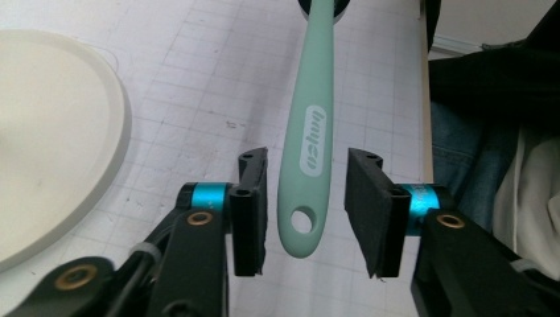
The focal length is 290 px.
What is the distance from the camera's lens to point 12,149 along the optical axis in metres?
0.202

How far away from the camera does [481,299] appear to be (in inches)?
1.97

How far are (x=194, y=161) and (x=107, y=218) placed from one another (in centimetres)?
7.0

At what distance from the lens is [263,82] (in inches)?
10.17

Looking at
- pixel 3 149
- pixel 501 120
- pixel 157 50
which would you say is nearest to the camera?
pixel 3 149

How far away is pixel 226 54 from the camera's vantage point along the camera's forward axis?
27.0cm

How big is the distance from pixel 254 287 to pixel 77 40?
271 mm

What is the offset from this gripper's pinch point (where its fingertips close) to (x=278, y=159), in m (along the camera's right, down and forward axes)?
(-0.011, -0.007, 0.113)

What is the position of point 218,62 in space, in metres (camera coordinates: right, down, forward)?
(-0.057, -0.088, 0.265)

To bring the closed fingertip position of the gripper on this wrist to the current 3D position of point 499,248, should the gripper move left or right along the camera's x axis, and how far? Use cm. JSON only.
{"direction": "right", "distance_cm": 3.9}

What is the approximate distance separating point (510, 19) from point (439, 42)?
0.388 metres

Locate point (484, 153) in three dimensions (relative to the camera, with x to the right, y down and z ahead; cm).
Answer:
(22.5, -0.5, 31.4)

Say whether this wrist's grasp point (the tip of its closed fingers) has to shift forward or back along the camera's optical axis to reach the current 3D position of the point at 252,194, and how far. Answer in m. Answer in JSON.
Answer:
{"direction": "back", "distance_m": 0.041}

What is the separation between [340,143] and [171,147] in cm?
13.5

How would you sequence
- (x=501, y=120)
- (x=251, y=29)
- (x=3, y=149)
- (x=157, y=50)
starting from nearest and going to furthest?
1. (x=3, y=149)
2. (x=157, y=50)
3. (x=251, y=29)
4. (x=501, y=120)

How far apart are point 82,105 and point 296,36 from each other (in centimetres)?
19.9

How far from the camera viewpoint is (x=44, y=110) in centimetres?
21.8

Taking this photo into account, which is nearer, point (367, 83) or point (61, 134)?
point (61, 134)

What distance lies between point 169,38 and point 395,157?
0.234 metres

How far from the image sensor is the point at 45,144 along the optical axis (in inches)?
8.11

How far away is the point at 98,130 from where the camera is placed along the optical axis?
0.214 m

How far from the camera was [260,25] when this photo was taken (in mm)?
290

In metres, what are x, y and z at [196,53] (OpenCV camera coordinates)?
(-0.079, -0.098, 0.267)

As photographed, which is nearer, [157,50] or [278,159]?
[278,159]

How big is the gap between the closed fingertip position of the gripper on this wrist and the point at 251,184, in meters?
0.041

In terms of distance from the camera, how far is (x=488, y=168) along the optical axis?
304 millimetres
